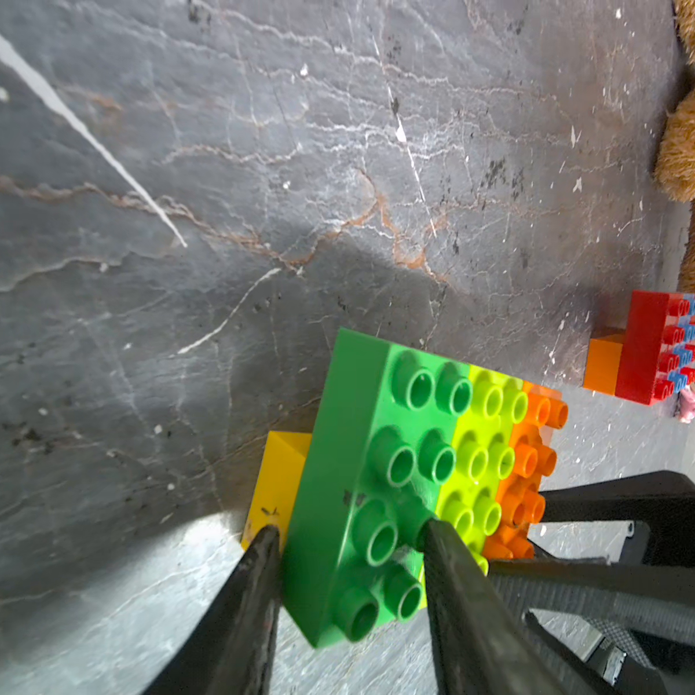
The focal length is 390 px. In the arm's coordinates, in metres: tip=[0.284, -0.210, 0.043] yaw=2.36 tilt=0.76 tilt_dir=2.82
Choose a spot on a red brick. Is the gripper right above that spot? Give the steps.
Red brick: pixel (643, 349)
Going straight down, the gripper lands at: (355, 551)
Error right in the picture ≈ 0.224 m
Error up in the picture ≈ 0.017 m
Picture right, in the arm's axes = (cos(yaw), sin(yaw)) = (cos(2.36), sin(2.36)) = (-0.710, 0.704)
Picture up, in the arm's axes = (-sin(yaw), cos(yaw)) = (-0.704, -0.710)
Move = error right × picture right + error up × picture up = 0.224 × (-0.710, 0.704) + 0.017 × (-0.704, -0.710) = (-0.171, 0.146) m
New position = tip + move = (0.284, -0.210) + (-0.171, 0.146) = (0.113, -0.064) m
Distance to move = √((-0.171)² + 0.146²) = 0.225 m
Lined up (within 0.02 m)? 0.225 ≥ 0.02, so no
